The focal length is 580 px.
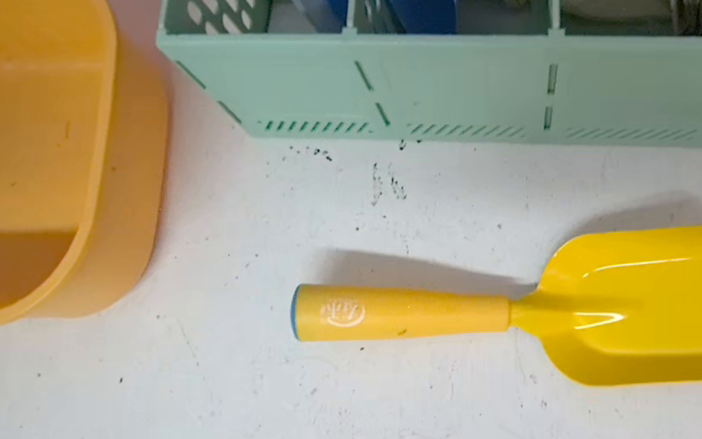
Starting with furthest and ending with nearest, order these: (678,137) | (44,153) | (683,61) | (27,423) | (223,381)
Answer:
1. (44,153)
2. (27,423)
3. (223,381)
4. (678,137)
5. (683,61)

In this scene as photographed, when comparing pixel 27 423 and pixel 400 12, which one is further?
pixel 27 423

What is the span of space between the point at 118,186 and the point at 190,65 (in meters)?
0.07

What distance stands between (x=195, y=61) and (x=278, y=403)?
156mm

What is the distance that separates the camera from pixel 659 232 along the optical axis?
25.9 centimetres

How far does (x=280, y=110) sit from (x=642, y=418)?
22.6 cm

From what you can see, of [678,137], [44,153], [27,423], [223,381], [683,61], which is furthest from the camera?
[44,153]

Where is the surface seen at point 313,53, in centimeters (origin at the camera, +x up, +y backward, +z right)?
(6.3, -25.0, -1.3)

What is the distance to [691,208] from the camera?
266 millimetres

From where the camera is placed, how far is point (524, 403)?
26.8 centimetres

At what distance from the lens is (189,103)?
35.9 centimetres

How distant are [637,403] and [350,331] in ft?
0.46

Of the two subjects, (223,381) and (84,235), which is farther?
(223,381)

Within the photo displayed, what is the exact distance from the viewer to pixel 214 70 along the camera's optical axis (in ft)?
0.91

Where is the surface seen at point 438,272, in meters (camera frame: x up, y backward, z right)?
(-0.026, -0.295, 0.047)

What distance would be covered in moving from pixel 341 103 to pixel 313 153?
50 millimetres

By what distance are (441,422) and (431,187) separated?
0.11 metres

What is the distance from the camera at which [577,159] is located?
0.29 m

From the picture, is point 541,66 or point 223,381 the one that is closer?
point 541,66

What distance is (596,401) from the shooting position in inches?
10.14

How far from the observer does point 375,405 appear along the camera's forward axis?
0.946 ft

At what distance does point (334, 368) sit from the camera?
299 mm

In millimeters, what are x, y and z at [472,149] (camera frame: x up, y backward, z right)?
(35, -307, 67)
